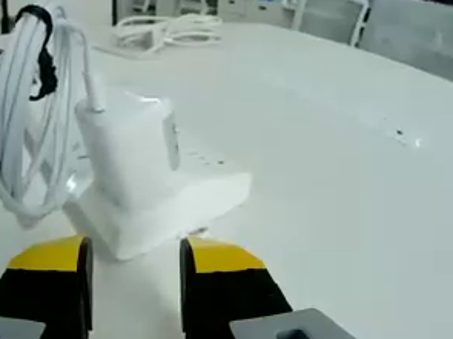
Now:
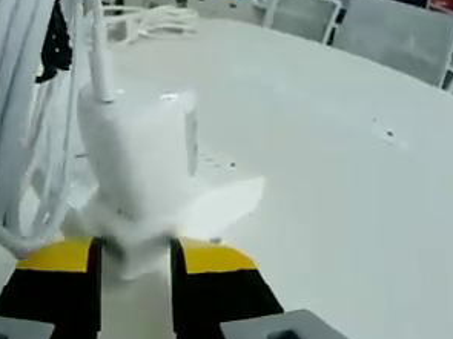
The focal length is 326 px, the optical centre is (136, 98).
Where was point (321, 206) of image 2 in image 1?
[316, 200]
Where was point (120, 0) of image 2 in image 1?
[152, 6]
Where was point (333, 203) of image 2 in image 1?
[329, 198]
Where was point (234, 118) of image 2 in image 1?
[245, 121]
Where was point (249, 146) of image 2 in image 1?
[255, 146]
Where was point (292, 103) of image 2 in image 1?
[305, 105]
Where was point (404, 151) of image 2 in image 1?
[412, 150]
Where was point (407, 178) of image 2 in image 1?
[410, 176]
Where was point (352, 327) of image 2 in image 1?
[328, 310]
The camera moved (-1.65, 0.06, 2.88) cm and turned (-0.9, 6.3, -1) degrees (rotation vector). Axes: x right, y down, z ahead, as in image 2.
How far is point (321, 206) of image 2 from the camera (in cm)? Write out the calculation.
Same point in image 1: (316, 200)
Lens distortion: too large to triangulate
Estimated depth ≈ 16.9 cm
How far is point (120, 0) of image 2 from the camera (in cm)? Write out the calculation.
Same point in image 1: (152, 6)
Lens distortion: small
Corrected for the turn = (152, 6) rotated by (0.9, -6.3, 1) degrees = (118, 0)
Parallax in x = 118 − 120 = -2 px, too small to triangulate
Estimated depth ≈ 414.5 cm
